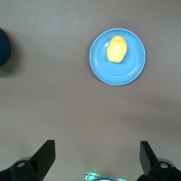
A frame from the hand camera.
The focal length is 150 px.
Lateral offset, tool tip to the potato near (117, 49)?
1: left: 4.3cm
2: right: 4.3cm
2: right: 4.3cm

Determine the axial distance between the fingertips and the potato near (117, 49).
1: 34.0cm
2: 74.0cm
1: 34.0cm

